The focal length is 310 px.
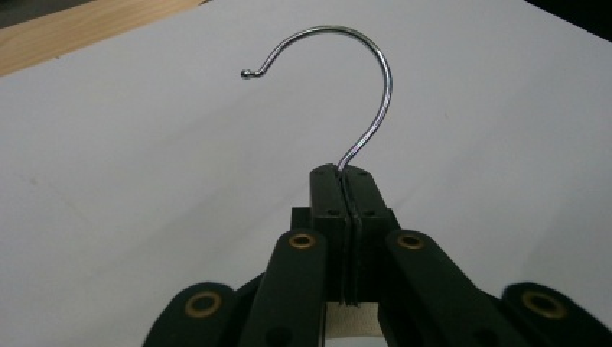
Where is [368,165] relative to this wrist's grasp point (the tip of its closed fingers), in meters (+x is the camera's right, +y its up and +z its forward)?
(0.029, 0.012, 0.082)

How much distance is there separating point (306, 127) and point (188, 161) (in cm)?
7.7

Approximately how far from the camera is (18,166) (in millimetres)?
178

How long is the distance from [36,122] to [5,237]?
7.8 cm

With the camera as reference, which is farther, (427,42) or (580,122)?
(427,42)

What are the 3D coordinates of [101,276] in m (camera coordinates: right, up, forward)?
(-0.099, -0.050, 0.150)

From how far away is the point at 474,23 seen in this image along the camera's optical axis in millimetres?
288

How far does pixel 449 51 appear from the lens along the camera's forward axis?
0.862 ft

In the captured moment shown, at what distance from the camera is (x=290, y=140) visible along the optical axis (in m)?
0.202

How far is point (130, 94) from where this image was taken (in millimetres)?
214

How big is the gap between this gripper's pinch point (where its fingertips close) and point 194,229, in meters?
0.090

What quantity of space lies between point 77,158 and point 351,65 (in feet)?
0.645

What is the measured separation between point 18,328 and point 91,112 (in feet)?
0.420

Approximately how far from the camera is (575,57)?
10.64 inches

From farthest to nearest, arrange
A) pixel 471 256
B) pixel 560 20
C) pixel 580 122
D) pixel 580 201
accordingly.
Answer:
pixel 560 20 > pixel 580 122 > pixel 580 201 > pixel 471 256

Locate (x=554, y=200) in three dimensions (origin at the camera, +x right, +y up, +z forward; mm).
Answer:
(153, -16, 191)

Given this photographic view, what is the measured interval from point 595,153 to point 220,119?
0.839 ft

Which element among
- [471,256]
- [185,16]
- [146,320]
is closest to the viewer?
[146,320]

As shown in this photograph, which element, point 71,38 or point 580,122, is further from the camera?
point 71,38

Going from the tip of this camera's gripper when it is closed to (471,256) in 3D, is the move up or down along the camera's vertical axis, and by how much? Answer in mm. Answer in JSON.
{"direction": "down", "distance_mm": 37}

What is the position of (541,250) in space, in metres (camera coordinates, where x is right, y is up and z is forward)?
(0.131, -0.043, 0.173)

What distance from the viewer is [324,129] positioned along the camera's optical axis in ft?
0.685

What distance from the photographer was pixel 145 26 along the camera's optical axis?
0.253 m

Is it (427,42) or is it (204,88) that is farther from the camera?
(427,42)

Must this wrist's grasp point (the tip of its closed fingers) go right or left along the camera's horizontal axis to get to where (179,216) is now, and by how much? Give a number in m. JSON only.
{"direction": "left", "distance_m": 0.078}

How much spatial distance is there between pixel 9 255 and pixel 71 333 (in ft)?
0.179

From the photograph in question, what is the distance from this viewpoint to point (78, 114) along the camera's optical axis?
0.201 m
